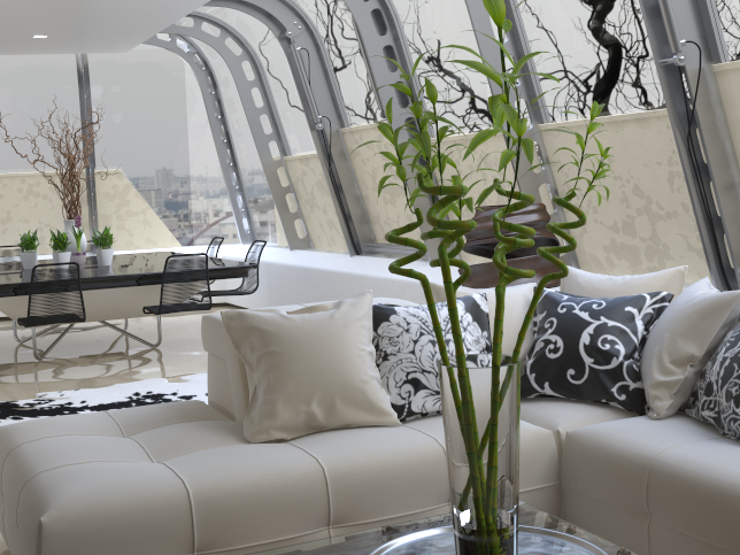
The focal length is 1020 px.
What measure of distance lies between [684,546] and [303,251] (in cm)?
778

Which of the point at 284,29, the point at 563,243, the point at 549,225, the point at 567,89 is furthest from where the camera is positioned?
the point at 284,29

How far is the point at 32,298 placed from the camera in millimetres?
7532

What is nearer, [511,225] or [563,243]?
[511,225]

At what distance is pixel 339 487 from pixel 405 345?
761 mm

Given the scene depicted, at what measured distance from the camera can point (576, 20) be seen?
6.10 metres

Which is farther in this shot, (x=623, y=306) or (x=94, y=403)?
(x=94, y=403)

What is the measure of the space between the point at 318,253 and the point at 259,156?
6.32ft

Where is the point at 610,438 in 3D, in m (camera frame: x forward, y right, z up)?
(3.59, 0.84, -0.56)

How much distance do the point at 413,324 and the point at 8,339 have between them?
7.32m

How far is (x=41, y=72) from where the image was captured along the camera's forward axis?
1159cm

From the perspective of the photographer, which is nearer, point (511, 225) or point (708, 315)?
point (511, 225)

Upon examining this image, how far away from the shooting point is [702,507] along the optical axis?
3.14m

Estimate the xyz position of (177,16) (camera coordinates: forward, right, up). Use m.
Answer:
(8.59, -1.65, 2.23)

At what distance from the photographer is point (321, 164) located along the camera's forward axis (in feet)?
31.0

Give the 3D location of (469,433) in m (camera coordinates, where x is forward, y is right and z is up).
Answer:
(2.43, 0.23, -0.37)

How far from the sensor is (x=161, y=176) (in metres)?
12.4

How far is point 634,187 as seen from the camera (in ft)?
20.1

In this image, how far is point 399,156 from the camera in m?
2.54

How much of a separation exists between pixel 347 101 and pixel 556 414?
5.75m

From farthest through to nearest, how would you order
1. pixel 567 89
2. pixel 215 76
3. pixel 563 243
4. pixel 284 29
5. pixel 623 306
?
pixel 215 76 → pixel 284 29 → pixel 563 243 → pixel 567 89 → pixel 623 306

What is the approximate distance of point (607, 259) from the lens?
6624 millimetres

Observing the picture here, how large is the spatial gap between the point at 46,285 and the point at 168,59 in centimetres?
497
